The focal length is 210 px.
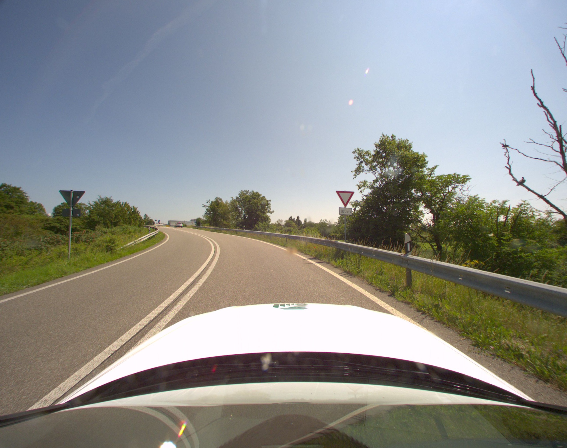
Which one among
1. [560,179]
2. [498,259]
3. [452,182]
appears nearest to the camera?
[560,179]

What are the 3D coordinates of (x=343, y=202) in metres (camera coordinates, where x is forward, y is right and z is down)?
(9.34, 2.48, -0.87)

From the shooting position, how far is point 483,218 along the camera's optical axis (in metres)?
6.64

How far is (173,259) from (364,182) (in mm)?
11128

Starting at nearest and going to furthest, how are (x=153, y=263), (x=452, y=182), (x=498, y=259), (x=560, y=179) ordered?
(x=560, y=179), (x=498, y=259), (x=452, y=182), (x=153, y=263)

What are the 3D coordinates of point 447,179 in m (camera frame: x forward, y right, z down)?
(8.44, 6.36, -1.68)

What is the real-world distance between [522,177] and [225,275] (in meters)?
9.43

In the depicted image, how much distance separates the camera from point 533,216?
615cm

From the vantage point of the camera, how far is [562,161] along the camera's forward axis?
576 cm

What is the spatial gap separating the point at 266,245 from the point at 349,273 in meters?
9.80

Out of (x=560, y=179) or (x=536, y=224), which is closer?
(x=560, y=179)

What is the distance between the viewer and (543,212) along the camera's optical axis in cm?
597

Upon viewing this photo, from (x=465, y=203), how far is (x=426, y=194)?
2364mm

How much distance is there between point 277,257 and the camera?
32.1 ft

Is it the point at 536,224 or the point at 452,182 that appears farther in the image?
the point at 452,182

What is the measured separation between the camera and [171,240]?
20102 mm

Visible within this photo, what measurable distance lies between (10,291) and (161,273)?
10.6 ft

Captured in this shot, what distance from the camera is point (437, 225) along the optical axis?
8.04 m

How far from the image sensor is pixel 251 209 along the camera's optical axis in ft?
116

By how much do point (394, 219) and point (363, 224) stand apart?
1.65 metres

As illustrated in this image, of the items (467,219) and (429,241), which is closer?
(467,219)

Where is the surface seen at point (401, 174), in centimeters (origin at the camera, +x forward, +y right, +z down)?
(972, 523, -217)

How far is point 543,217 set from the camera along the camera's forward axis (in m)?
6.01
